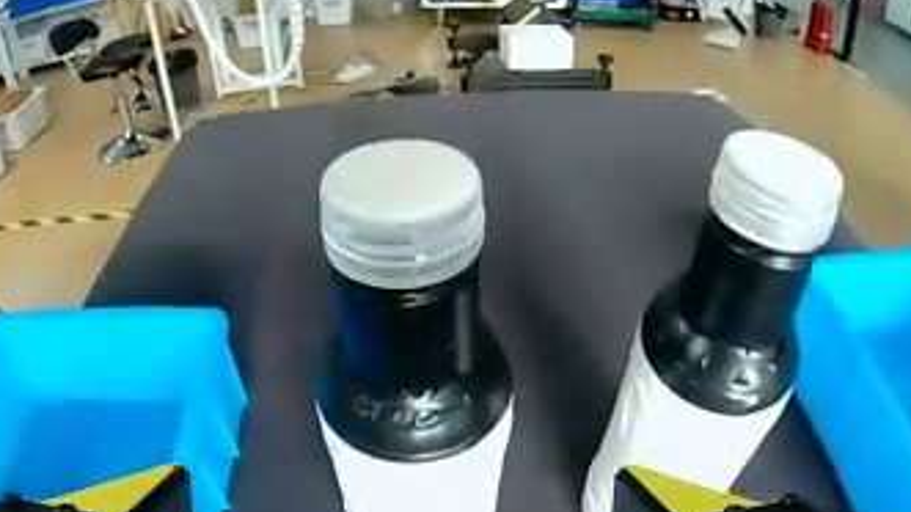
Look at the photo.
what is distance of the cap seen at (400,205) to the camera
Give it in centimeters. 12.8 cm
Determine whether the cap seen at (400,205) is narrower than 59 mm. Yep
